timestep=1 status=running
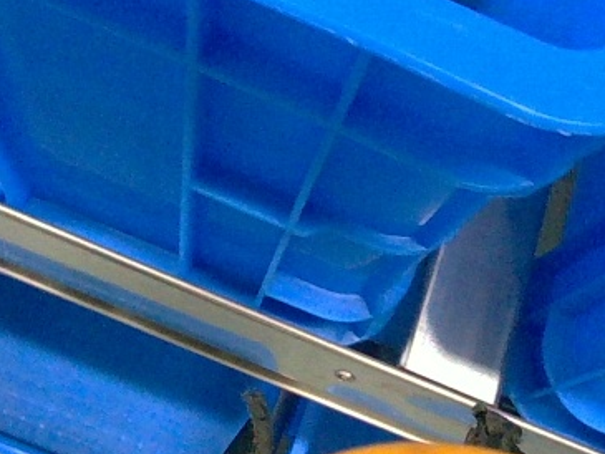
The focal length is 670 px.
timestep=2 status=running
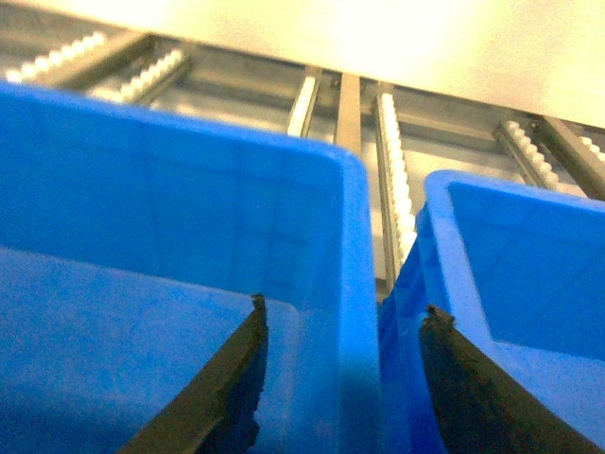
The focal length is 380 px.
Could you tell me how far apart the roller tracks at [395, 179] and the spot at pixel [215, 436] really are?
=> 58.4 cm
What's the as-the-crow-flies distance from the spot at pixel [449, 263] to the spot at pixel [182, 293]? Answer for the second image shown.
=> 23.4 cm
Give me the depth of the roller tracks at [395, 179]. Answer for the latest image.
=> 61.3 cm
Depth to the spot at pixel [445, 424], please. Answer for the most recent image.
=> 8.5 cm
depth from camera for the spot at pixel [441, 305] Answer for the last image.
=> 17.7 cm
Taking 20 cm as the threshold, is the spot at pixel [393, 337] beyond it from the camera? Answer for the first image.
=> yes
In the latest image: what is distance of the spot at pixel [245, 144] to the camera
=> 23.8 cm
